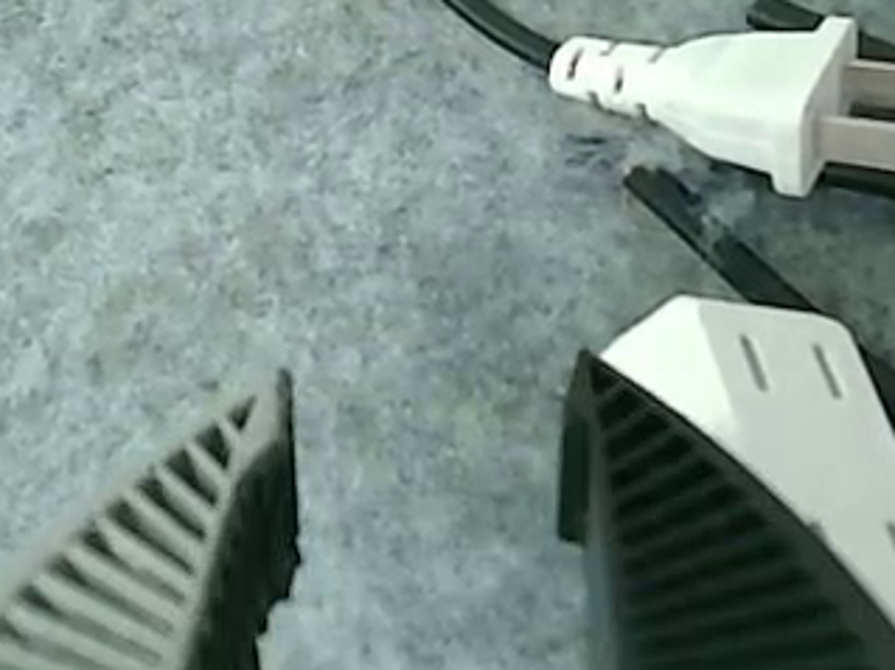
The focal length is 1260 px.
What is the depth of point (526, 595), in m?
0.163
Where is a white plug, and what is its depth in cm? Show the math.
Position in the image: (758, 102)
Endpoints: (758, 34), (769, 177)
Size in pixels = √((769 - 758)² + (177 - 34)²) = 143 px
Actual size ≈ 1.9 cm
Depth = focal length · actual size / size in pixels = 1260 · 1.9 / 143 = 16.7 cm
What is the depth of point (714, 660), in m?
0.088
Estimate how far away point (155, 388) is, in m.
0.181
